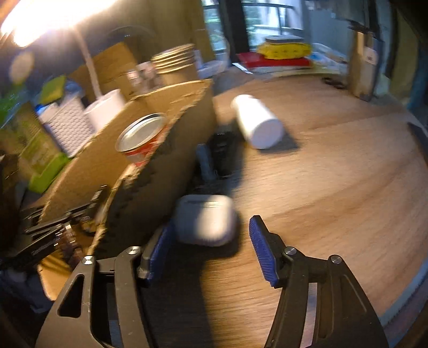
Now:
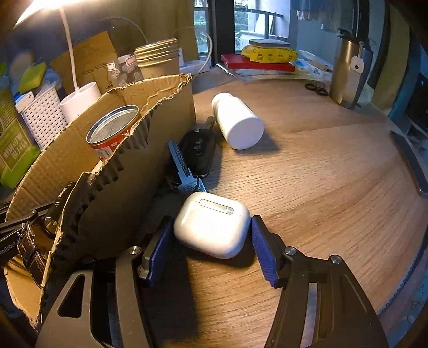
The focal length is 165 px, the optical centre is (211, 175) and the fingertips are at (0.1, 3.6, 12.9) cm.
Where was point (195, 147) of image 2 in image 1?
[218, 149]
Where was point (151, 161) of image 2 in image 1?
[179, 164]
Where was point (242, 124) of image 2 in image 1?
[262, 126]
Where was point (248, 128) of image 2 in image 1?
[267, 129]
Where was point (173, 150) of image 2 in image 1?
[199, 153]
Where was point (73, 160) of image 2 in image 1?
[105, 165]
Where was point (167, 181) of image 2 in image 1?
[194, 181]
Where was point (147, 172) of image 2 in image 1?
[176, 174]
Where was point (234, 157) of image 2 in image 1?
[257, 157]
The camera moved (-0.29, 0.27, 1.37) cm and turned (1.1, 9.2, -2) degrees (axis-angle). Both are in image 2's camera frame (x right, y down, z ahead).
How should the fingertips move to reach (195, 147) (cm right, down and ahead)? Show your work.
Match in image 1: (218, 149)
Lens distortion: small
Corrected for the turn = (218, 149) rotated by (-1.1, -9.2, 2) degrees = (192, 152)
Disparity in y = 152 - 147 = 5 px, too small to triangulate
Estimated depth ~ 16.1 cm
Right of the camera = (x - centre x) * depth / focal length = (195 - 211) * 16.1 / 165 = -1.6 cm
Down from the camera = (y - centre y) * depth / focal length = (147 - 175) * 16.1 / 165 = -2.7 cm
From the fingertips = (right, down, depth) - fingertips = (-1.6, -2.7, 16.1) - (0.1, 3.6, 12.9) = (-1.7, -6.3, 3.2) cm
Would the fingertips close on that exact spot? no
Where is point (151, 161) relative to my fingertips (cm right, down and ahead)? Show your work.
Match in image 1: (179, 164)
Lens distortion: small
Corrected for the turn = (179, 164) rotated by (-1.1, -9.2, 2) degrees = (151, 165)
Disparity in y = 165 - 161 = 4 px, too small to triangulate
Estimated depth ~ 12.2 cm
Right of the camera ~ -4.7 cm
Down from the camera ~ -1.1 cm
From the fingertips = (right, down, depth) - fingertips = (-4.7, -1.1, 12.2) - (0.1, 3.6, 12.9) = (-4.8, -4.7, -0.7) cm
Would the fingertips close on that exact spot? no
